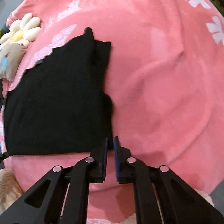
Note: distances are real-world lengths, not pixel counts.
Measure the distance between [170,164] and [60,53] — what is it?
33.3cm

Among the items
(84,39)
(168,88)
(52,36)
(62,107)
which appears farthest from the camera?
(52,36)

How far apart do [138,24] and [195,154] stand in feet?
1.093

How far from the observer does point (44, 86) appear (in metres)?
0.204

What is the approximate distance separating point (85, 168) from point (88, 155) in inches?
3.25

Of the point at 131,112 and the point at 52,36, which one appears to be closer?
the point at 131,112

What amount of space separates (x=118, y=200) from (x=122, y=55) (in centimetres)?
25.3

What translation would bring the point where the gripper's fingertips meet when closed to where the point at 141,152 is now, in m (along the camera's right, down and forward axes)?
(0.039, 0.016, 0.002)

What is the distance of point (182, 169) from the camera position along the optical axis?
0.115 meters

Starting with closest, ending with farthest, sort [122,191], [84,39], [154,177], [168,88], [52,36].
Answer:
[154,177] → [122,191] → [168,88] → [84,39] → [52,36]

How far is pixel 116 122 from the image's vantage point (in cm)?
14.9

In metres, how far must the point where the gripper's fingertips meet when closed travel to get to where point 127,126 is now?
0.031

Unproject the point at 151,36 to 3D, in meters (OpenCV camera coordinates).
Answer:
(0.095, -0.181, 0.195)

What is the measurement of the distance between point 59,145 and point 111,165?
0.314ft

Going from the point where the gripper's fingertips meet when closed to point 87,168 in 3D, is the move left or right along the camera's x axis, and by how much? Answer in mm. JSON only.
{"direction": "left", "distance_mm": 19}

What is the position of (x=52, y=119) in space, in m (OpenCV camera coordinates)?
(-0.111, 0.014, 0.177)

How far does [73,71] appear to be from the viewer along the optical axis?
0.191 m

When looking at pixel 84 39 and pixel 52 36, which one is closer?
pixel 84 39

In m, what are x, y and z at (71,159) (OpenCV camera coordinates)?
(-0.067, 0.078, 0.153)

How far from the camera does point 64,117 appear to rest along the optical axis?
0.171m

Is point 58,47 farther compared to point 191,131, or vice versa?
point 58,47

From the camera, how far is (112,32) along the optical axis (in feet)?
0.708

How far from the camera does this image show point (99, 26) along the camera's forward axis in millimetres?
237

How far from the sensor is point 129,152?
95 mm

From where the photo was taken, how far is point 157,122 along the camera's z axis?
0.138 m

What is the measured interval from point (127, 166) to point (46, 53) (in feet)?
1.256

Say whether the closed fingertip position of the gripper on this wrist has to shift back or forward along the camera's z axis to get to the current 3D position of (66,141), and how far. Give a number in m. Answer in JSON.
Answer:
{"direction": "forward", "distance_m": 0.031}
